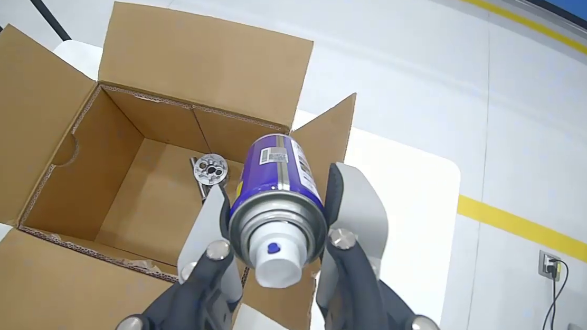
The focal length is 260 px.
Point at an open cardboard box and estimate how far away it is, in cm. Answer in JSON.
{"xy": [9, 116], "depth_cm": 30.7}
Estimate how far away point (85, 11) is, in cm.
147.2
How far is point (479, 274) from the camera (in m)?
1.072
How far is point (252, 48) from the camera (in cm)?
35.6
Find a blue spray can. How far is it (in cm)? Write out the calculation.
Pixel: (277, 181)
Opposite edges: (229, 228), (319, 195)
Size in the image = √((319 − 229)² + (228 − 195)²) = 96 px
True size ≈ 4.0 cm
Distance = focal length × true size ÷ size in the image = 260 × 4.0 ÷ 96 = 10.8 cm
